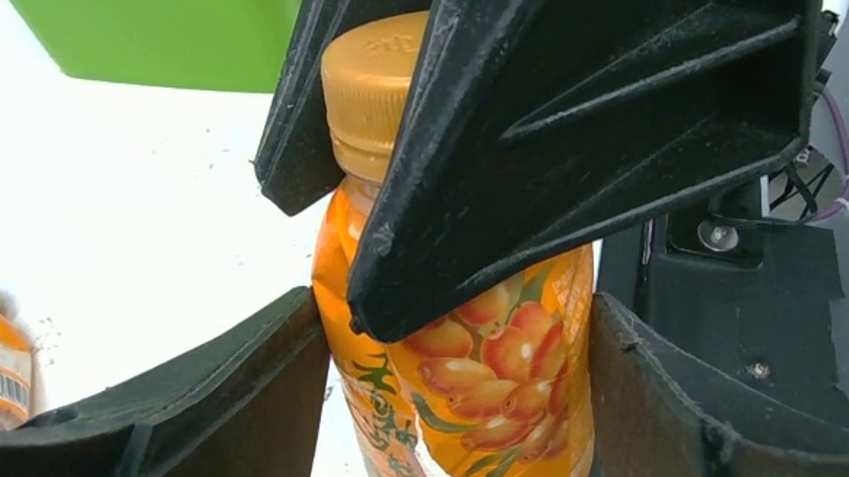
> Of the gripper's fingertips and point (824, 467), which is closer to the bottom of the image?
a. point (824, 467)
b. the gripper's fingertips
a
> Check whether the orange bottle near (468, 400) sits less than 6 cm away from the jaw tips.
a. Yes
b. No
a
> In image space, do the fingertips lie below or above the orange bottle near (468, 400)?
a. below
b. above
b
